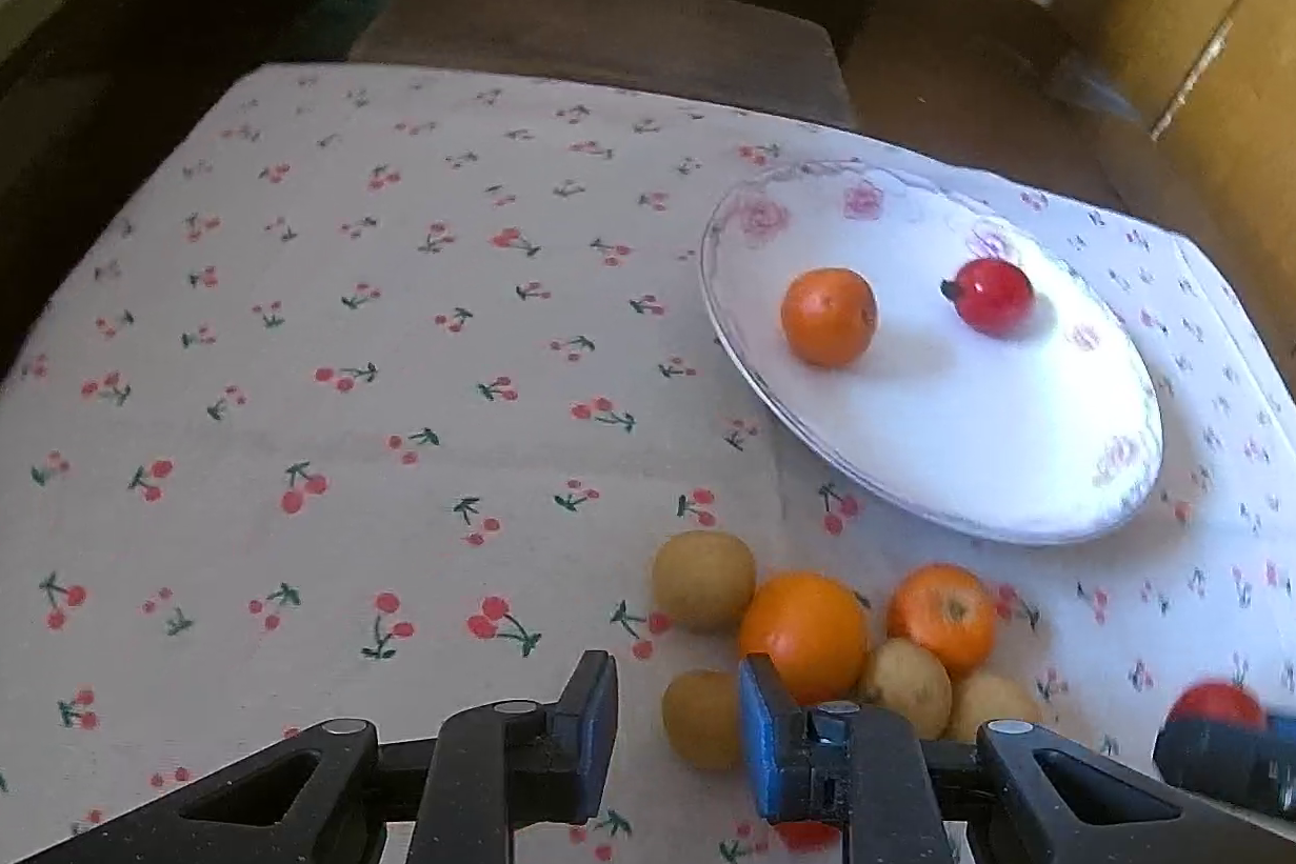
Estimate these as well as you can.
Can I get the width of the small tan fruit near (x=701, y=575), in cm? ~2.7cm.
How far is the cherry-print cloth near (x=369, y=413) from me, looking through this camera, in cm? ~22.4cm.
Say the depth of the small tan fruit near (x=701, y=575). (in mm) ~202mm.
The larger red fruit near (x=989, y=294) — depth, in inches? ~11.5in.
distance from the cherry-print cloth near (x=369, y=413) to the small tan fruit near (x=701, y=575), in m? ~0.111m.
